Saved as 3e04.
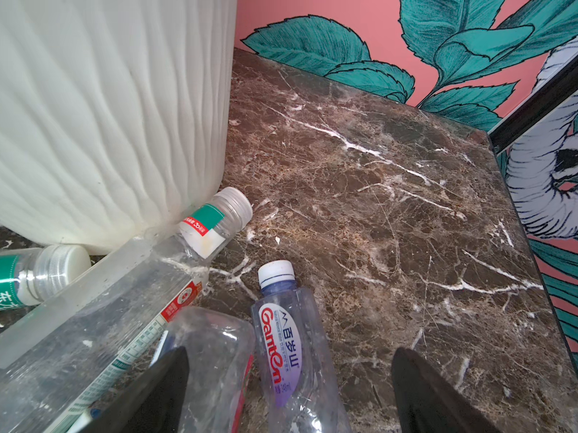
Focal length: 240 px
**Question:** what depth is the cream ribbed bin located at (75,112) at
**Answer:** 107 millimeters.

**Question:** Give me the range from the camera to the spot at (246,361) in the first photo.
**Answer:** 165 millimeters.

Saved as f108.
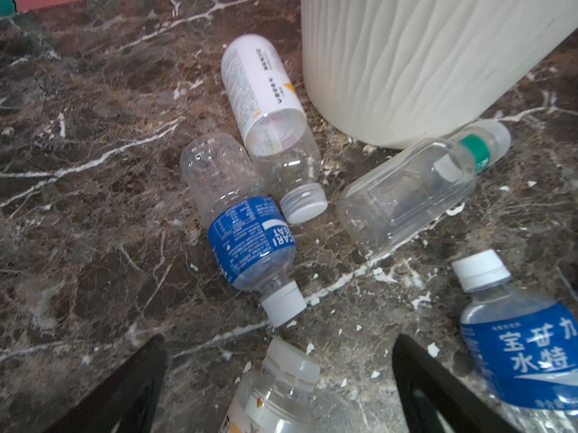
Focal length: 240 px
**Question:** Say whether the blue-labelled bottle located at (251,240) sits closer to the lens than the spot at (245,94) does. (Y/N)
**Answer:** Y.

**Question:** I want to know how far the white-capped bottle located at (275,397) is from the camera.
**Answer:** 157 millimeters.

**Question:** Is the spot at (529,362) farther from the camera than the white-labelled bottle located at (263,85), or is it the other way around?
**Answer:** The white-labelled bottle located at (263,85).

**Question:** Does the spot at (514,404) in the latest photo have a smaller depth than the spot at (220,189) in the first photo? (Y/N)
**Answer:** Y.

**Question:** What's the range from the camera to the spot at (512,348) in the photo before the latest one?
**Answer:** 268 millimeters.

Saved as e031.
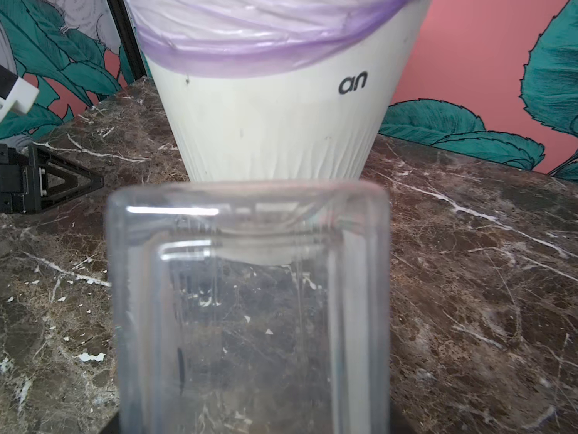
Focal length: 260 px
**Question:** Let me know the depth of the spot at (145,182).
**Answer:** 445 millimeters.

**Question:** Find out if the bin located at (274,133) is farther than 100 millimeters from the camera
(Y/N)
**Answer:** Y.

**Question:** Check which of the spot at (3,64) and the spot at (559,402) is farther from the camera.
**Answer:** The spot at (3,64).

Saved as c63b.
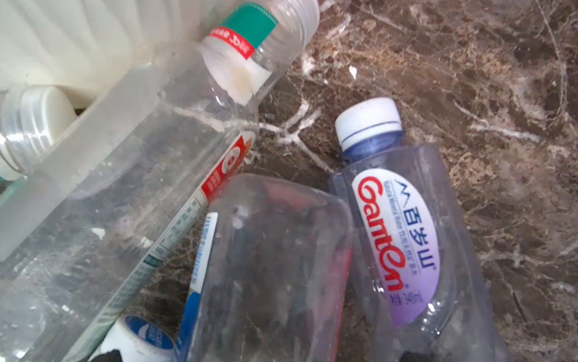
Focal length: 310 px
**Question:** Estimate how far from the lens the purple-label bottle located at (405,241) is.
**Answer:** 137 millimeters.

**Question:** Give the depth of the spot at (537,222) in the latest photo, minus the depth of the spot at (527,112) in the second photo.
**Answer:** -76 millimeters.

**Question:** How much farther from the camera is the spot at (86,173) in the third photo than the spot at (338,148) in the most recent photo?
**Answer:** 74 millimeters.

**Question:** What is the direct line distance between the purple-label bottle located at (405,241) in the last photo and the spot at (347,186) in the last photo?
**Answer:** 34 millimeters.

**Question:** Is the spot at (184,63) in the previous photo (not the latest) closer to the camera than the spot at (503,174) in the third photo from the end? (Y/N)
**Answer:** Y.

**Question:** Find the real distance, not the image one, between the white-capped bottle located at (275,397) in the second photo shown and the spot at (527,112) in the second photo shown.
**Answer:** 380 millimeters.

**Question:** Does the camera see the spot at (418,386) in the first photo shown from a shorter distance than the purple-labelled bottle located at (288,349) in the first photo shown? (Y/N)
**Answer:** Y.

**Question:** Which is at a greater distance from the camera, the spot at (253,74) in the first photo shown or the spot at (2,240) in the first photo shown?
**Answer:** The spot at (253,74) in the first photo shown.

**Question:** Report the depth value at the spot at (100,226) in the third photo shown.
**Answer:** 377 millimeters.

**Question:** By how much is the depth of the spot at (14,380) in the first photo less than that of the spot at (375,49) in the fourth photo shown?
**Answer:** 80 millimeters.

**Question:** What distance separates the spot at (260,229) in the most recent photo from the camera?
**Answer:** 127 millimeters.

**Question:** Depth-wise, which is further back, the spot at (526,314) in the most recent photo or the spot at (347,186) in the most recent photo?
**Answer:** The spot at (526,314) in the most recent photo.

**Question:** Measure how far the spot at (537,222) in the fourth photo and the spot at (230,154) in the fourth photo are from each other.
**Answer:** 198 millimeters.

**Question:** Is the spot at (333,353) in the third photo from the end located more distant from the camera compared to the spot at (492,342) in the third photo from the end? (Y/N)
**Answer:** Y.

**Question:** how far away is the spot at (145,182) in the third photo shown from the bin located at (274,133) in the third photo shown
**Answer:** 354 millimeters.

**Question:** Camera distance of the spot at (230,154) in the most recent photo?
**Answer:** 139 millimeters.

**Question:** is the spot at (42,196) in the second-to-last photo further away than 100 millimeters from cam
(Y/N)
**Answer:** Y.

